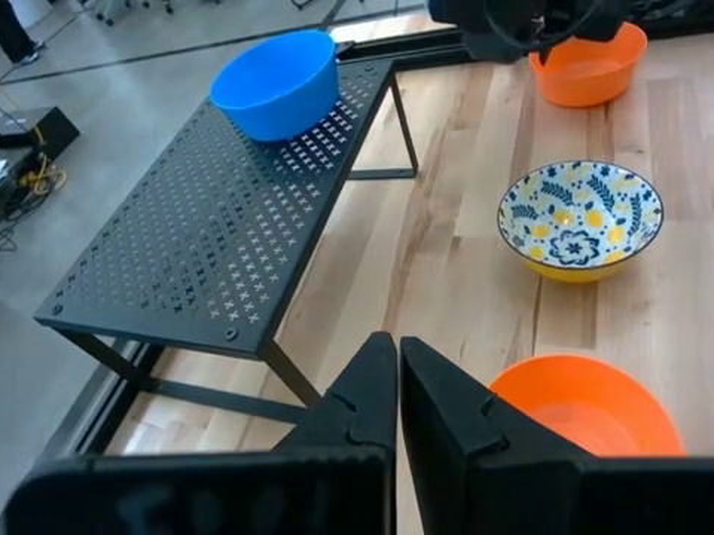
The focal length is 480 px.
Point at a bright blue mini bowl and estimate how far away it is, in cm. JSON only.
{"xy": [271, 103], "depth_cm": 39.0}
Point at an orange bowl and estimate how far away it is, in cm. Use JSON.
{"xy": [585, 400], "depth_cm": 32.6}
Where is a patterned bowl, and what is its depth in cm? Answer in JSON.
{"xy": [582, 208], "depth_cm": 42.4}
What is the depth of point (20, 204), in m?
2.91
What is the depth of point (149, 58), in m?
3.75
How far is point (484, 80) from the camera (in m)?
0.63
